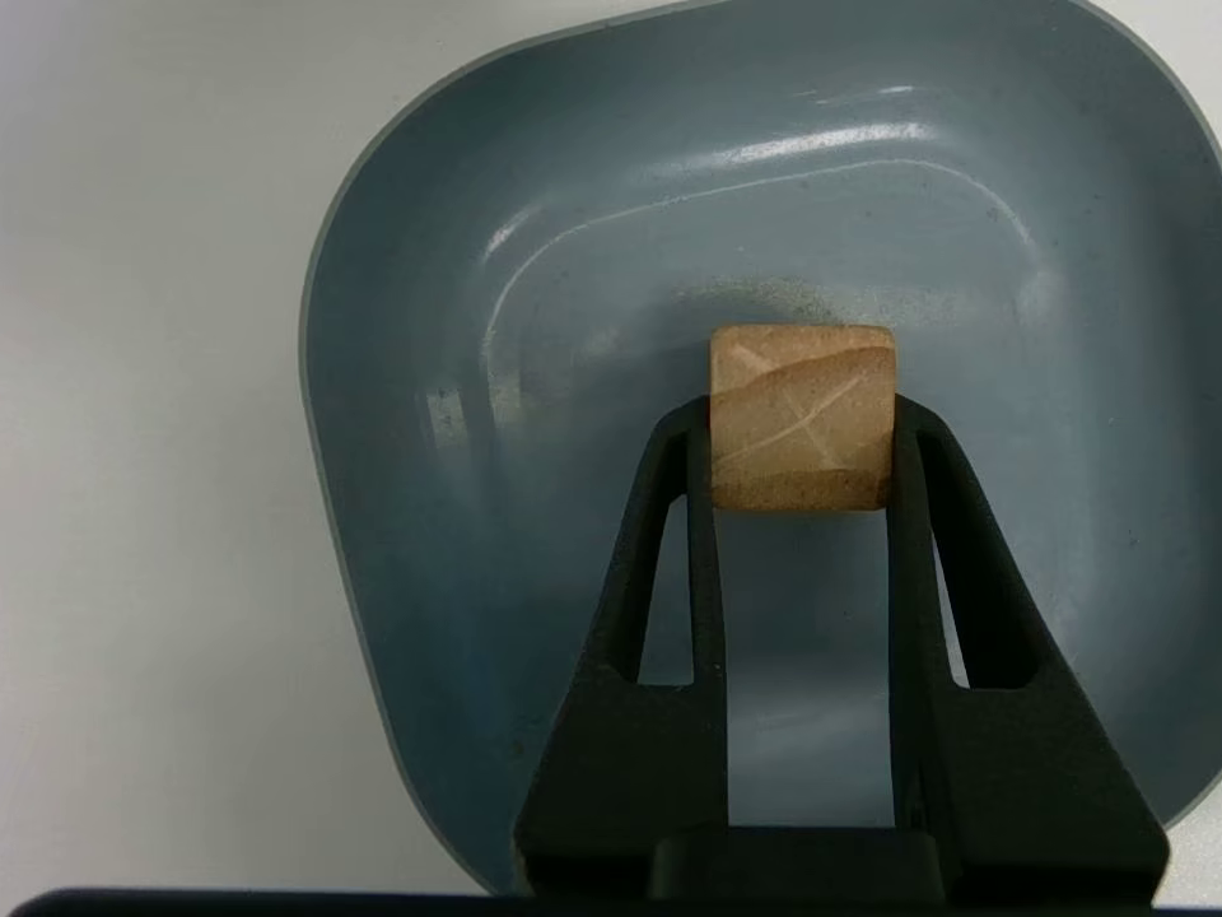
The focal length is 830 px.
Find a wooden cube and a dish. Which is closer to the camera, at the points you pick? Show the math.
Wooden cube: at (802, 440), depth ≈ 11.0 cm
Dish: at (1119, 510), depth ≈ 13.6 cm
Compare the depths: 11.0 < 13.6
Closer to the camera: wooden cube
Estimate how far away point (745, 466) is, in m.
0.111
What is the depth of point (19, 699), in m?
0.138
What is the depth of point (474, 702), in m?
0.135
